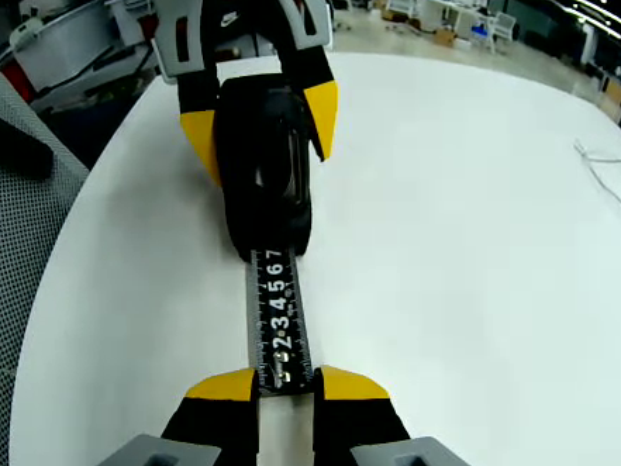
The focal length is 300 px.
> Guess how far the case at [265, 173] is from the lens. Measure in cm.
Around 13.3 centimeters.
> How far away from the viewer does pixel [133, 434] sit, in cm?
9.9 centimeters, roughly.
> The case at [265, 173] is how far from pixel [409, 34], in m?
Close to 4.147 meters.
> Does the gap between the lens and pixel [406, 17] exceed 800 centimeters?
No.
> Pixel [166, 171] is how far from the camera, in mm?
Looks like 223 millimeters.
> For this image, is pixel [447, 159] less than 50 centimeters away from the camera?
Yes.
